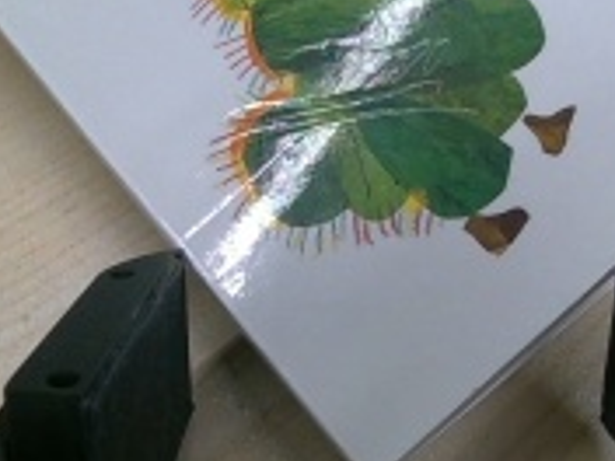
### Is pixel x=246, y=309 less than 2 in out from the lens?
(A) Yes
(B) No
B

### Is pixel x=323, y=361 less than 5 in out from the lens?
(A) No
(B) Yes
B

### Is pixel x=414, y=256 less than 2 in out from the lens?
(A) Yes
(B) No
B

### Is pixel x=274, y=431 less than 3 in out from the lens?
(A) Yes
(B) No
B

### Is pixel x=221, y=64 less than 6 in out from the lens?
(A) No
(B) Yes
B

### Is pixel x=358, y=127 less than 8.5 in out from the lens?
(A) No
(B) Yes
B

